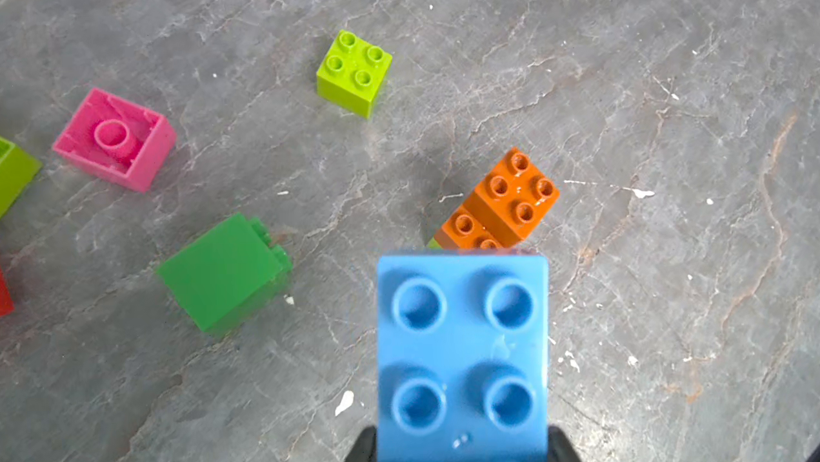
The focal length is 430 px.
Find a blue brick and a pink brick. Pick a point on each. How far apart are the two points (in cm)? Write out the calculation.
Blue brick: at (462, 307), depth ≈ 8.1 cm
Pink brick: at (118, 140), depth ≈ 20.2 cm
Difference across the image ≈ 16.8 cm
Depth difference = 20.2 - 8.1 = 12.1 cm
Total distance = √(difference across the image² + depth difference²) = √(16.8² + 12.1²) = 20.7 cm
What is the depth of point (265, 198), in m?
0.226
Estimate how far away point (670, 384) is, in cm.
26.2
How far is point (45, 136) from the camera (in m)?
0.205
